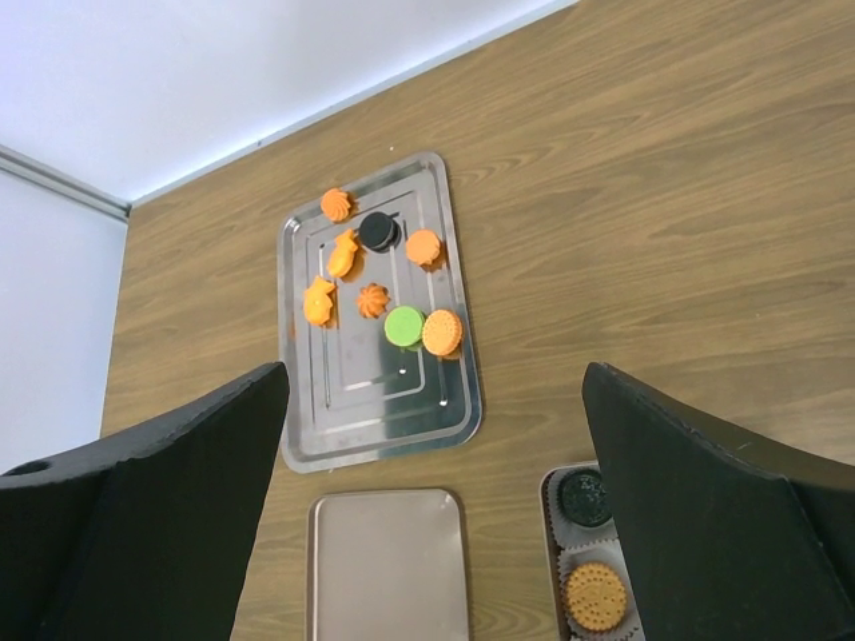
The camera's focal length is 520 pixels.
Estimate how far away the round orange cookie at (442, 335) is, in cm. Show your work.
True size ≈ 4.7 cm
Endpoints: (442, 310), (442, 355)
Apparent size = 355 − 310 = 45 px
Depth = focal length × true size / apparent size = 520 × 4.7 / 45 = 54.3 cm
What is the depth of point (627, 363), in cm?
46.3
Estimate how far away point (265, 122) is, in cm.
78.0
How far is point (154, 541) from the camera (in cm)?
7.8
